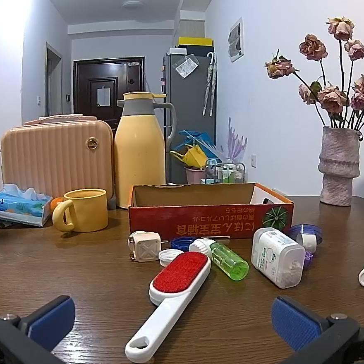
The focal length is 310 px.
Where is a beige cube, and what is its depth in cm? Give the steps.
Location: (146, 247)
Endpoints: (129, 246), (161, 246)
Size in the image = 161 - 129 = 32 px
True size ≈ 5.4 cm
Distance from the camera = focal length * true size / size in the image = 310 * 5.4 / 32 = 52.3 cm
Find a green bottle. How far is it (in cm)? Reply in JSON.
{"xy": [227, 261], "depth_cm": 45.0}
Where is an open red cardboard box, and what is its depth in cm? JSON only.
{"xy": [209, 222], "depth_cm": 58.5}
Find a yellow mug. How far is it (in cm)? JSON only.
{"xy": [85, 211], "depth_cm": 63.4}
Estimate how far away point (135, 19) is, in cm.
403.0
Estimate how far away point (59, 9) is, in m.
3.315
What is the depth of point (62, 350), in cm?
29.3
